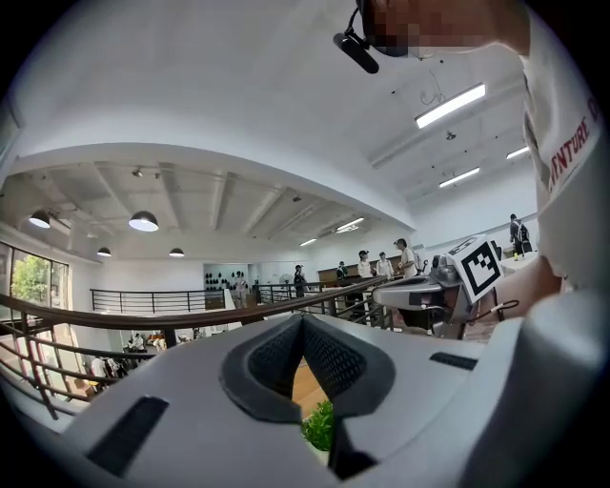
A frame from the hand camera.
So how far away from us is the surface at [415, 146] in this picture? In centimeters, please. 221.8
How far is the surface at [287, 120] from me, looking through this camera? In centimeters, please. 158.7
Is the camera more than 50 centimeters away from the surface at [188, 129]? yes
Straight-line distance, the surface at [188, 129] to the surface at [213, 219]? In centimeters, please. 468.2
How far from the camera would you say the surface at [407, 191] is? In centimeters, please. 393.7
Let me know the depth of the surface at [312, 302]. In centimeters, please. 113.1
